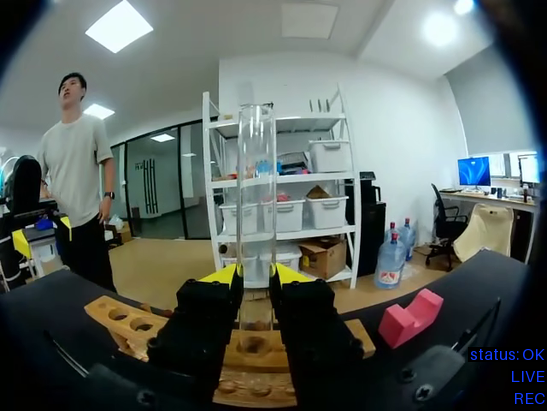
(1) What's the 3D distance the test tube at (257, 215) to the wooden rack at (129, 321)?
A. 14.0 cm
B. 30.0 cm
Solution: A.
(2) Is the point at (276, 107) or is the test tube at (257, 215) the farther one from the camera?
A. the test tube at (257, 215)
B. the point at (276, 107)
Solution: B.
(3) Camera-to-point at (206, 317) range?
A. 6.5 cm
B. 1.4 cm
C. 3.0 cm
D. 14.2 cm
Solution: A.
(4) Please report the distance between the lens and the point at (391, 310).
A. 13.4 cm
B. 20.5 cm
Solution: A.
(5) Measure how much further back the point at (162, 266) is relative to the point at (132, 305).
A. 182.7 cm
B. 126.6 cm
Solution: A.
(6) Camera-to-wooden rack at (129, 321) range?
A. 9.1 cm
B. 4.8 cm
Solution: A.
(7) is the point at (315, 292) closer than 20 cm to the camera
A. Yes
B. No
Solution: A.
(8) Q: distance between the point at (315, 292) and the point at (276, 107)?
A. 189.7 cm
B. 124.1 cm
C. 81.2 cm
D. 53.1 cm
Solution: A.
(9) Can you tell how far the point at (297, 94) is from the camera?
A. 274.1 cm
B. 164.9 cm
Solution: B.
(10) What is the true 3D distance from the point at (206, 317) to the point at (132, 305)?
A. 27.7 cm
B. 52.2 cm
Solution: A.
